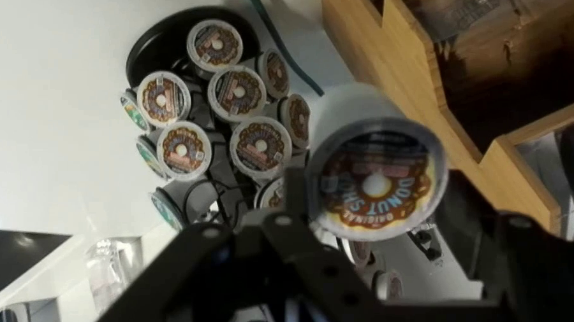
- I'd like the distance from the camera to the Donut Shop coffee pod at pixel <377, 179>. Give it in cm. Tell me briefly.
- Approximately 16.4 cm.
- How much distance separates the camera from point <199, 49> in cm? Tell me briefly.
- Roughly 41.5 cm.
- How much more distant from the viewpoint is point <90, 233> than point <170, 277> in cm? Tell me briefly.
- 67.1 cm more distance.
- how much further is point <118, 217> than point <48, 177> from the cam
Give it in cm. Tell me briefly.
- Around 16.9 cm, I think.
